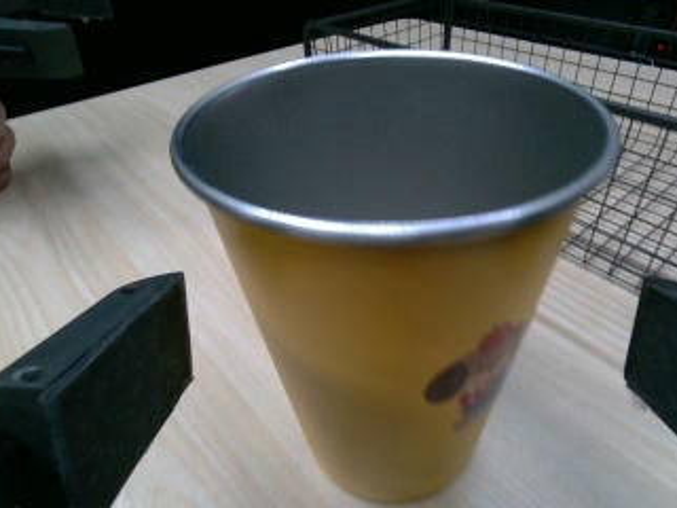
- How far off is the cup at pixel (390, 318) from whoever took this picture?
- 7.6 cm
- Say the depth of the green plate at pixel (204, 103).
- no green plate in this image
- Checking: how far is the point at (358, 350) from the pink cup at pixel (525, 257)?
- no pink cup visible
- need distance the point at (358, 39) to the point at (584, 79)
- 26.5 cm
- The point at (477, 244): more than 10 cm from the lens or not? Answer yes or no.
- no
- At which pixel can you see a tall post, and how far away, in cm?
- can't see any tall post
